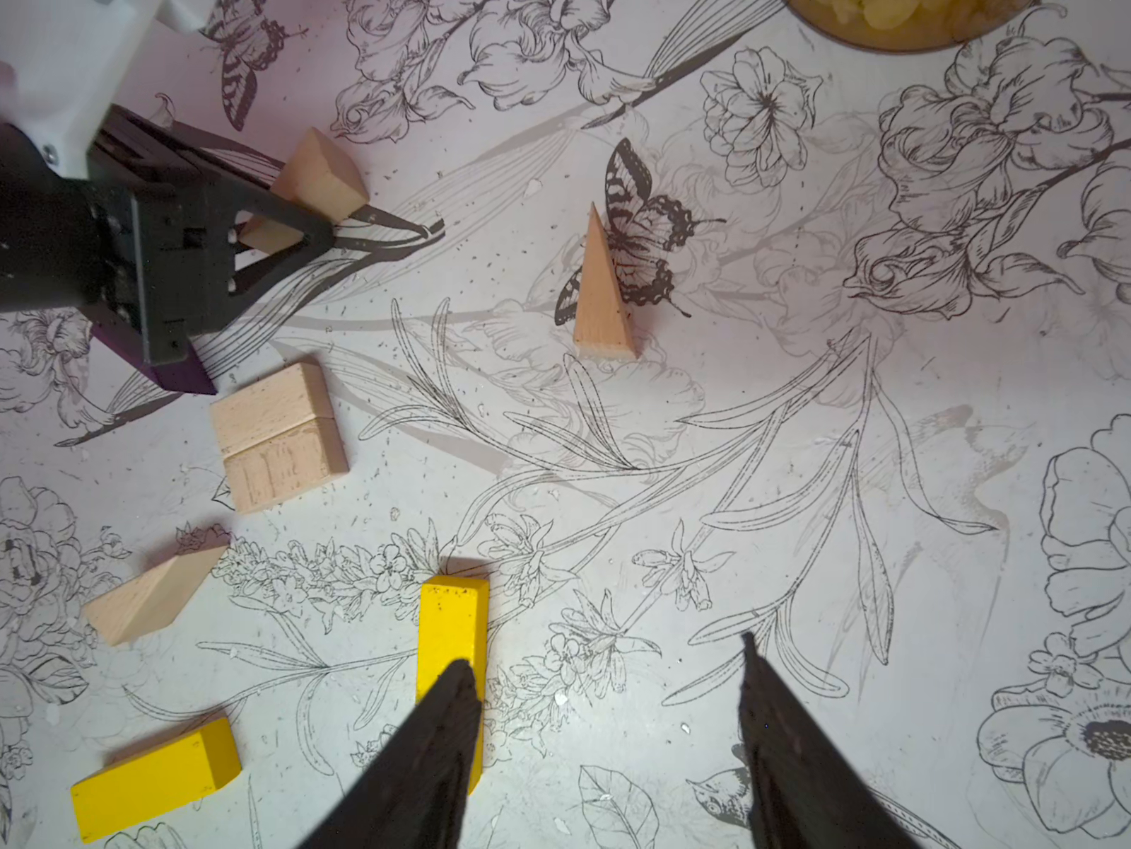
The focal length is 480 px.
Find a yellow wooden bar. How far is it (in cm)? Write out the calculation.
Position in the image: (181, 770)
Opposite edges: (143, 753), (168, 811)
Span in pixels = sqrt((168 - 143)^2 + (811 - 753)^2) = 63 px
True span: about 3.1 cm
Depth = focal length * true span / span in pixels = 480 * 3.1 / 63 = 23.6 cm
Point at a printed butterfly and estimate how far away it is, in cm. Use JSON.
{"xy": [652, 225], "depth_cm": 23.6}
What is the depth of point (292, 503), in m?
0.262
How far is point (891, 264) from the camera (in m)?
0.217
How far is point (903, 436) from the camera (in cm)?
21.3
